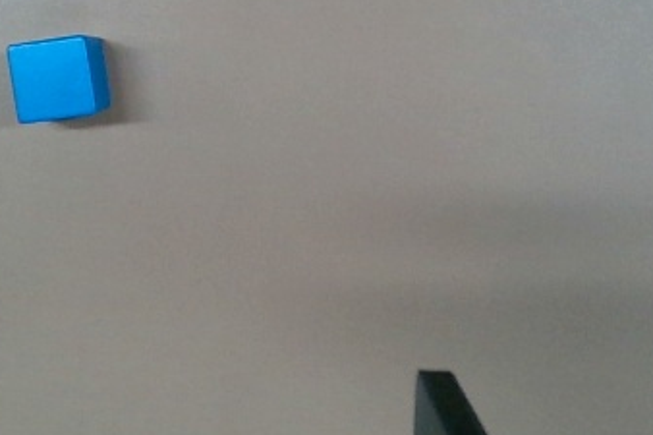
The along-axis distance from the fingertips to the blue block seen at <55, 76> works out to 29.8 cm.
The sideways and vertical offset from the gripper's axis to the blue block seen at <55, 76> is 10.7 cm left and 5.0 cm up.
